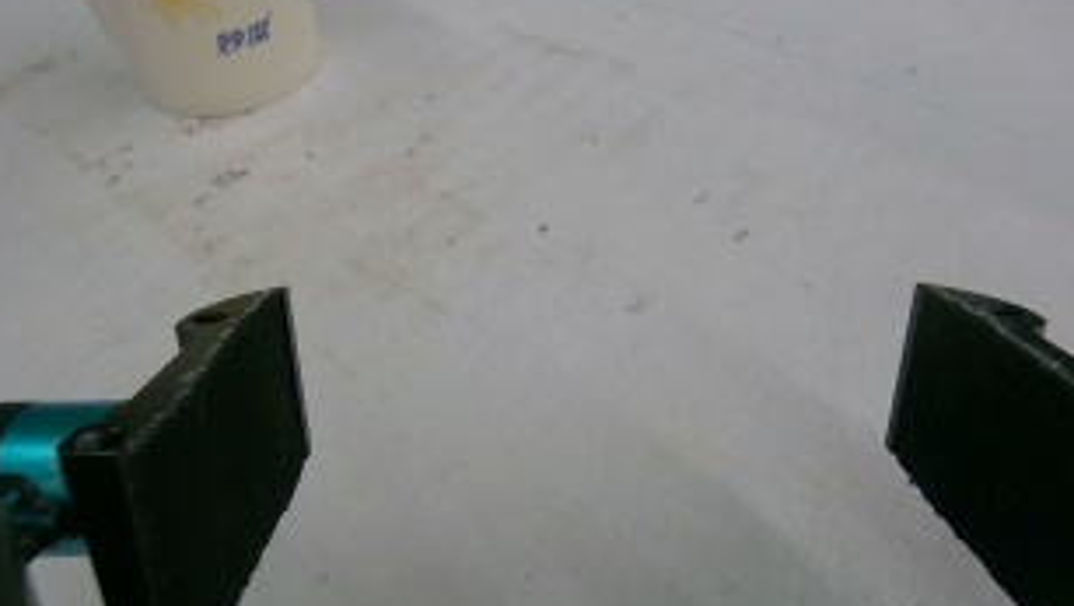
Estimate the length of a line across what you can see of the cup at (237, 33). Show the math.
Actual span: about 5.3 cm
Opposite edges: (106, 33), (316, 33)
Span in the image = 316 - 106 = 210 px
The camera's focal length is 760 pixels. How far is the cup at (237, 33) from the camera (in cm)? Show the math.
Distance = focal length * actual span / span in the image = 760 * 5.3 / 210 = 19.2 cm
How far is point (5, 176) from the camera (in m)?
0.20
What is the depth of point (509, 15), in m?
0.24
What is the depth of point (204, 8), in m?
0.19
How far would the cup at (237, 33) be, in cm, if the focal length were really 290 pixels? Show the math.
Distance = focal length * actual span / span in the image = 290 * 5.3 / 210 = 7.3 cm
